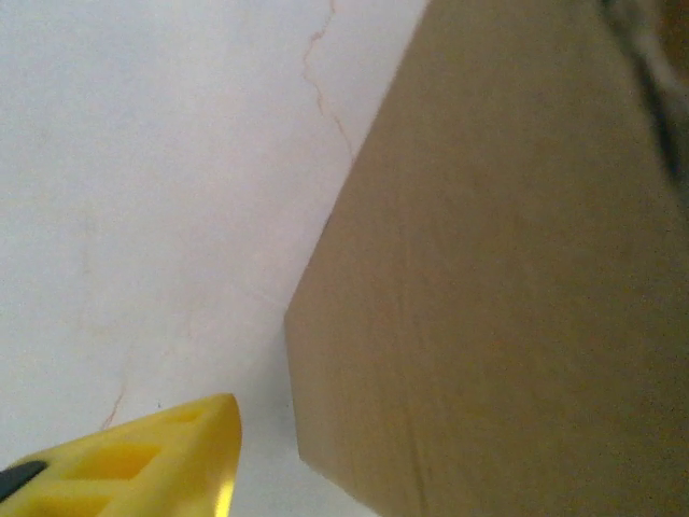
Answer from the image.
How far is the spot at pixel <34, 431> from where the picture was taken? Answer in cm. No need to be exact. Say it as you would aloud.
Fourteen centimetres.
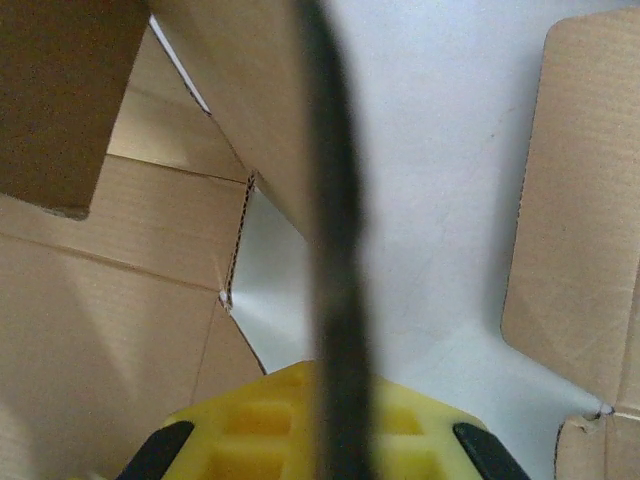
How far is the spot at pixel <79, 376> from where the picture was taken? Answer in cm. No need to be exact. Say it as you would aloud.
Eighteen centimetres.
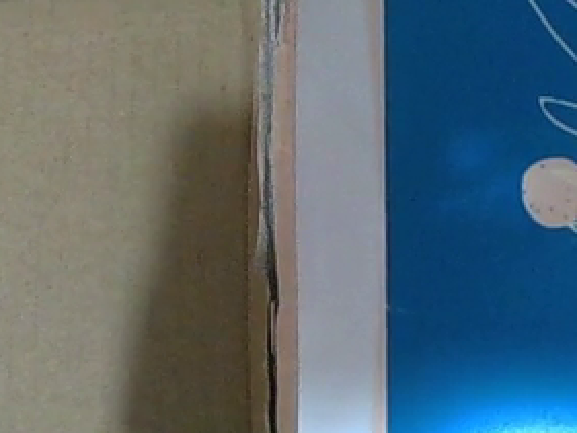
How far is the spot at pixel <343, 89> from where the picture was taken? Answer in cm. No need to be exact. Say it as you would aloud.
Forty-five centimetres.
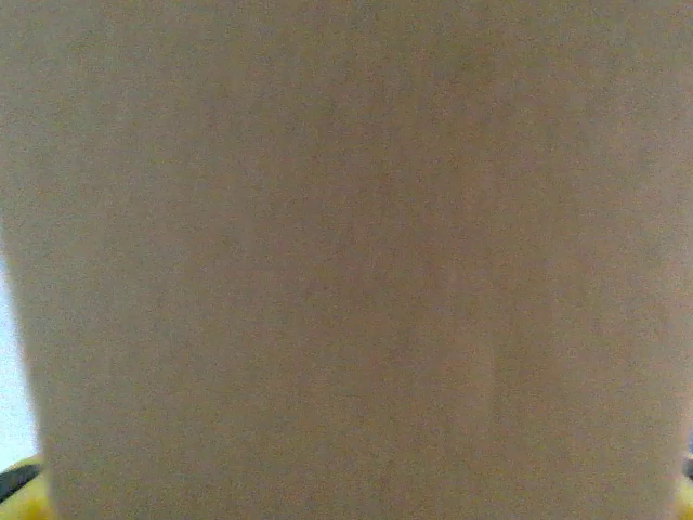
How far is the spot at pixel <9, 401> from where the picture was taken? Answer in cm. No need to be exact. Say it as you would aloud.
Sixteen centimetres.
